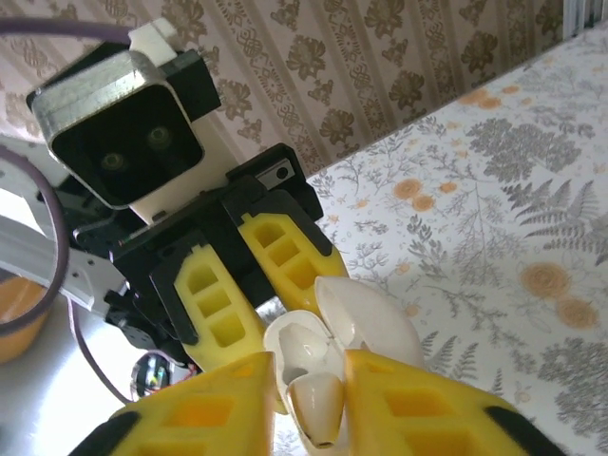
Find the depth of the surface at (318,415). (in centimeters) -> 9
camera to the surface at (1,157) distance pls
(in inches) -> 10
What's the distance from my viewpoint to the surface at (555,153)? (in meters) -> 0.45
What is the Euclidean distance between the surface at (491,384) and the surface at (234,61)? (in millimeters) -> 557
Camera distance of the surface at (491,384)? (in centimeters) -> 31
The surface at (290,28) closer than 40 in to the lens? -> Yes
